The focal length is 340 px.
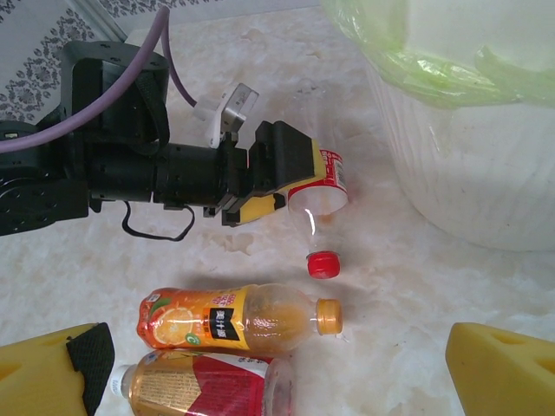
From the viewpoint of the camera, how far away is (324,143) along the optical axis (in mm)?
432

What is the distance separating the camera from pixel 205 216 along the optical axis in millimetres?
351

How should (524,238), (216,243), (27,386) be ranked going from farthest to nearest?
(216,243)
(524,238)
(27,386)

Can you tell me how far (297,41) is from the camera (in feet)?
1.78

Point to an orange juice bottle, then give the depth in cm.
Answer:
(235, 321), 30.4 cm

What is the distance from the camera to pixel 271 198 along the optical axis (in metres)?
0.40

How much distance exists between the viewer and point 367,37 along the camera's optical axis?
0.16 m

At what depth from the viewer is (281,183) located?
0.909 ft

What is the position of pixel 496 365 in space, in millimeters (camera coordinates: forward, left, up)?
(74, -48, -34)

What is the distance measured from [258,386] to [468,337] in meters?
0.22

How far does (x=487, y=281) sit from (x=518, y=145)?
17.3 centimetres

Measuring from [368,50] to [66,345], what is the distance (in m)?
0.17

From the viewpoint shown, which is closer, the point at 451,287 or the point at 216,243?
the point at 451,287

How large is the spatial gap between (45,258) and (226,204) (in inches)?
16.04

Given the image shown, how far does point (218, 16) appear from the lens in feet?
2.16

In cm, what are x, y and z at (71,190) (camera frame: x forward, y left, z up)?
(23.8, 14.5, 1.5)

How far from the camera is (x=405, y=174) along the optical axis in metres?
0.30

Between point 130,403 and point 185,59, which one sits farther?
point 185,59
